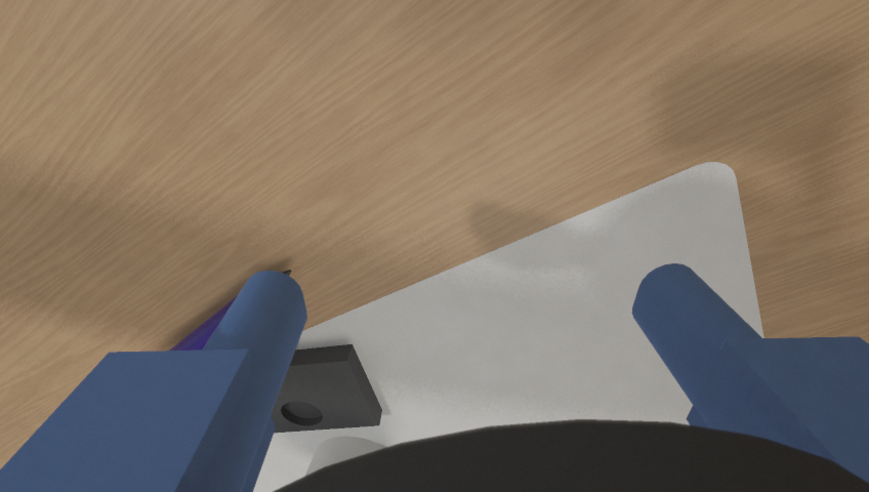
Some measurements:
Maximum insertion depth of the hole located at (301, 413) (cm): 0.5
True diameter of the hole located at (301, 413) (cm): 2.8
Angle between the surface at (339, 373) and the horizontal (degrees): 0
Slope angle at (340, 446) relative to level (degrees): 82
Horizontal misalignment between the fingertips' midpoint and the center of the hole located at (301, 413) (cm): 20.3
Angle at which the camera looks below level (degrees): 55
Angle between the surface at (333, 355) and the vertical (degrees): 0
